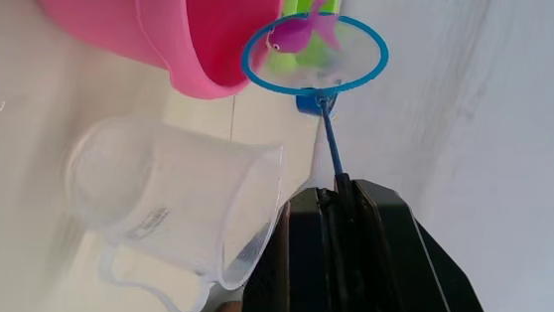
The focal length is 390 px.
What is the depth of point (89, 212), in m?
0.245
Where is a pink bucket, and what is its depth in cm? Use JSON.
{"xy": [182, 12], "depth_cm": 16.0}
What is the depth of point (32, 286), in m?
0.226
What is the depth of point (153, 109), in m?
0.267
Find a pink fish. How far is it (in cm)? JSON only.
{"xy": [290, 37], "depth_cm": 20.6}
